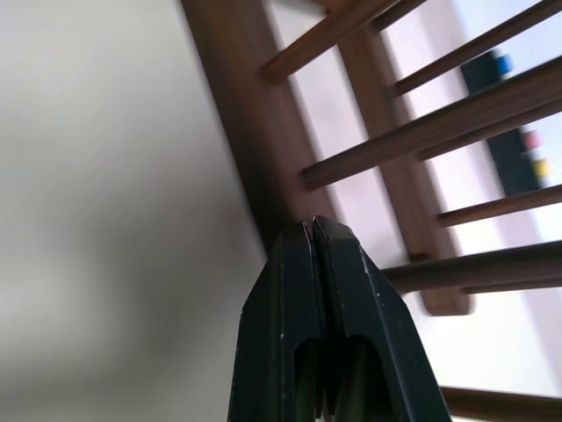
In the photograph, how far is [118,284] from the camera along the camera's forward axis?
0.286 feet

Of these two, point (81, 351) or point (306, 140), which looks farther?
point (306, 140)

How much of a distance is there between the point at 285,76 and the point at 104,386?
0.329ft

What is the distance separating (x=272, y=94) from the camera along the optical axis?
112 mm

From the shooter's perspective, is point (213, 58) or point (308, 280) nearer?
point (308, 280)

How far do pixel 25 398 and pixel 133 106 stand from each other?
7.8cm

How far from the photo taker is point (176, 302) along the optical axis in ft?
0.306

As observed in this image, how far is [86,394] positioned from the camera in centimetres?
7.7

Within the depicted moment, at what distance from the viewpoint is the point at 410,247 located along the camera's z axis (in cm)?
17.4

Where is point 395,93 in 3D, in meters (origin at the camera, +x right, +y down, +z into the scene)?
(0.061, -0.059, 0.174)

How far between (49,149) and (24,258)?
0.091 ft

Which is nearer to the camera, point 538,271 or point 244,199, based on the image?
point 538,271

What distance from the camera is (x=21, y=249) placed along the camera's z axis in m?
0.076

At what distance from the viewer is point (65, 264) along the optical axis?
8.1 centimetres

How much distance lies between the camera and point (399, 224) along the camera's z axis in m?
0.177

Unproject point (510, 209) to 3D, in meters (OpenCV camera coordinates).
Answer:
(0.116, 0.000, 0.168)

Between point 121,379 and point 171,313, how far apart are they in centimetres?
1.9

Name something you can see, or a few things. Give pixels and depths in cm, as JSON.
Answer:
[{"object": "base rail", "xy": [236, 105], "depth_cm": 11.3}]
